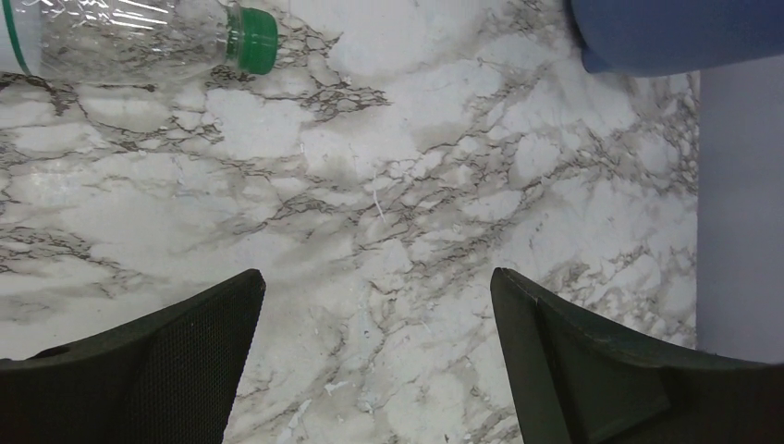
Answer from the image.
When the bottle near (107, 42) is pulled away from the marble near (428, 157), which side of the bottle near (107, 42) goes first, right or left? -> left
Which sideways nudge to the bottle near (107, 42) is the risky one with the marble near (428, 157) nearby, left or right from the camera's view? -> right
